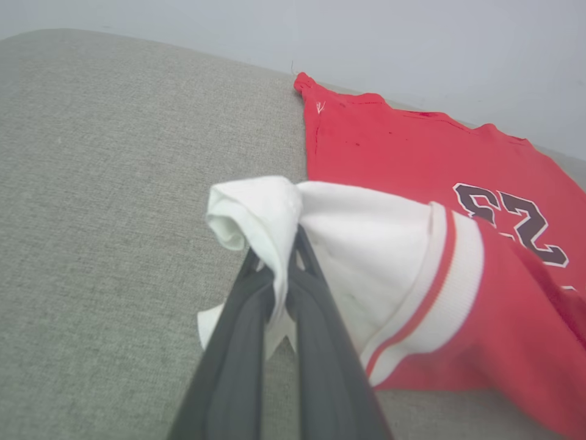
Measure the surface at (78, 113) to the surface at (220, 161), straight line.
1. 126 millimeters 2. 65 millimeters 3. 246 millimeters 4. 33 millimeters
1

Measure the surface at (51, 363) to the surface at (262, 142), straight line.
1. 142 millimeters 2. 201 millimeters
2

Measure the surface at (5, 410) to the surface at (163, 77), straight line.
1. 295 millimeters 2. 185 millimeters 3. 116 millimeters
1

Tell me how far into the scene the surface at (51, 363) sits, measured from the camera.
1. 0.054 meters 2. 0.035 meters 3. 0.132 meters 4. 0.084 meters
3

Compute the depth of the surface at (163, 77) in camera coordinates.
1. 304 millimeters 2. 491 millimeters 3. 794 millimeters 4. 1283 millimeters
1

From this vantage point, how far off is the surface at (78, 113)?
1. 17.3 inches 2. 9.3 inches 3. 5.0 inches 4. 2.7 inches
2

